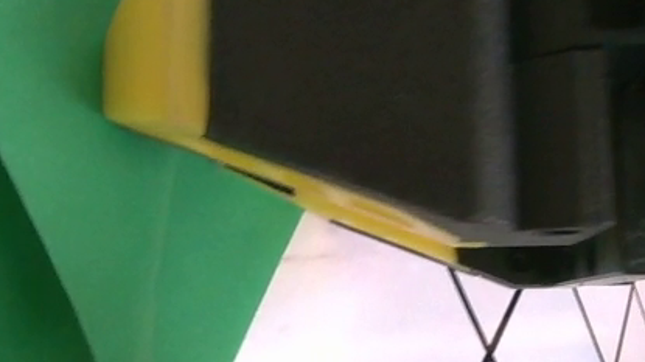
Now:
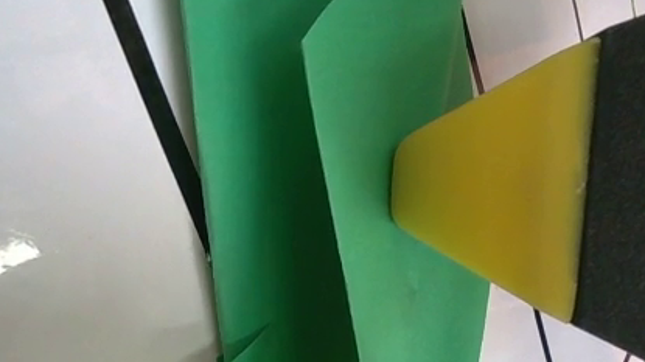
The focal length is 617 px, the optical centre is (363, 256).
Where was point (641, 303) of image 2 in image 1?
moved
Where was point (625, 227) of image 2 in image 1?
moved
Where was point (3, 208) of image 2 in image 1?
out of view
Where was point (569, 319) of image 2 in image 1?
moved
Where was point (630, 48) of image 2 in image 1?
moved
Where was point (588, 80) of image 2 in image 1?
moved
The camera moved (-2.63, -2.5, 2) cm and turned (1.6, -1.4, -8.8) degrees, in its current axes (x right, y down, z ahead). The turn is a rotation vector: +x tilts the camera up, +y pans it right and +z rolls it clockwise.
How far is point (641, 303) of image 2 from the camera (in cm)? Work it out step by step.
In image 1: it moved, so can't triangulate
Estimated depth ≈ 7.0 cm
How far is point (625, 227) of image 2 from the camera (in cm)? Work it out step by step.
In image 1: it moved, so can't triangulate
Estimated depth ≈ 7.0 cm
